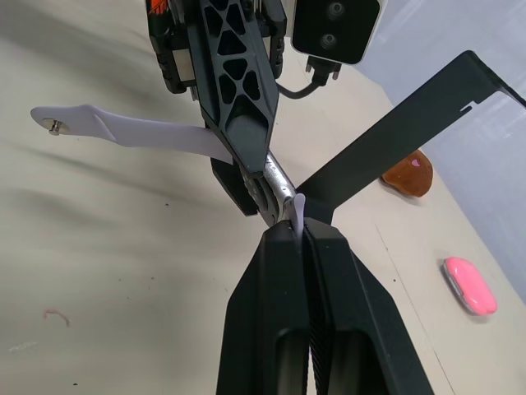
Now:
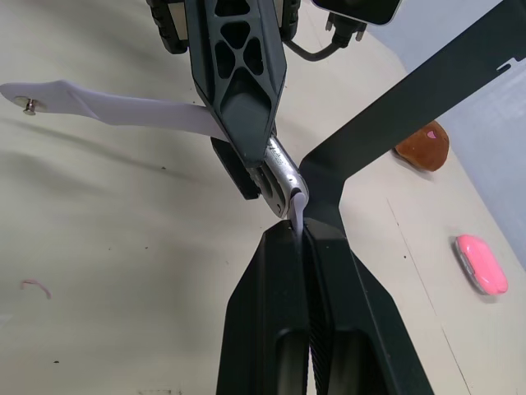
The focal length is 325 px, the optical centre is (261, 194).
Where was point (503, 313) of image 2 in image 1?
[494, 334]
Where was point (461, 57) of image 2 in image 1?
[429, 99]
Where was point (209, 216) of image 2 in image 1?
[208, 246]
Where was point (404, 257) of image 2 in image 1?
[394, 280]
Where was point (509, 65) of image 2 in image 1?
[470, 107]
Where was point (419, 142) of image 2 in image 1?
[404, 170]
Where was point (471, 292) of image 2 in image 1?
[461, 313]
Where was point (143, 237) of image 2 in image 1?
[149, 267]
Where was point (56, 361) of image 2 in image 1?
[73, 383]
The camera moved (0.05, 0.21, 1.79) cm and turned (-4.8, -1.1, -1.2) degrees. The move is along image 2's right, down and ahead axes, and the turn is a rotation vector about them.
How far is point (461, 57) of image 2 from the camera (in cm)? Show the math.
In image 1: (429, 99)
Lens distortion: small
With the camera's turn undone = (429, 99) rotated by (4.8, 1.1, 1.2) degrees = (444, 71)
Parallax in x = 444 − 461 = -17 px
Pixels from centre = 444 − 261 = 183 px
Depth = (focal length × move right − pixels from centre × move ahead) ÷ parallax = (325 × 0.05 − 183 × 1.79) ÷ (-17) = (16.25 − 327.57) ÷ (-17) = -311.32 ÷ (-17) = 18.3 cm
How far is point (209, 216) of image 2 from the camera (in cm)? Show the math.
In image 1: (208, 246)
Lens distortion: small
With the camera's turn undone = (208, 246) rotated by (4.8, 1.1, 1.2) degrees = (214, 217)
Parallax in x = 214 − 209 = 5 px, too small to triangulate
Depth by eye ≈ 18.6 cm
